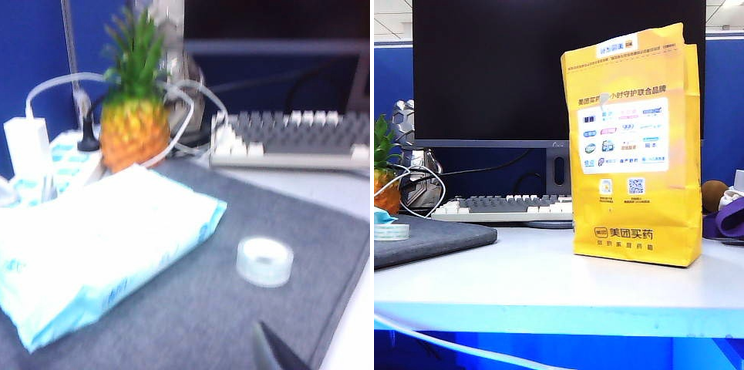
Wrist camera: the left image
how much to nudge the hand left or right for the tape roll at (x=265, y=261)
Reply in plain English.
Maybe 4.2in right.
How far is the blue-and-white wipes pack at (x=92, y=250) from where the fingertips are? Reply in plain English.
About 7.0in.
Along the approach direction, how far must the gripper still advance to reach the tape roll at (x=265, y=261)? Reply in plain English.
Close to 6.7in.
